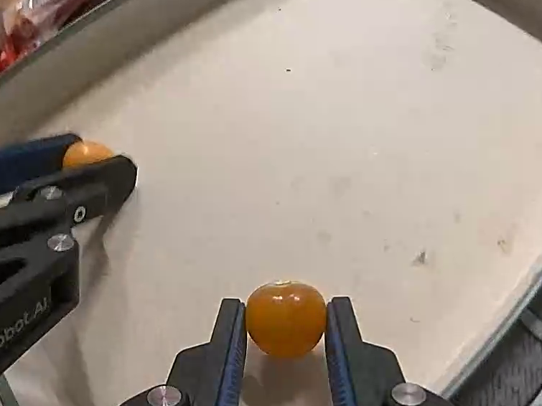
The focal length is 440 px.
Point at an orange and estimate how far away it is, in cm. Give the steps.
Position in the image: (283, 313)
Edge pixels: (285, 281), (285, 358)
Span in the image = 358 - 281 = 77 px
Actual span ≈ 2.1 cm
Depth = focal length · actual span / span in the image = 440 · 2.1 / 77 = 12.0 cm
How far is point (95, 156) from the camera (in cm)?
15.7
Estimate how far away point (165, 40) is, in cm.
21.5
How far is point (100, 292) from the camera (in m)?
0.150
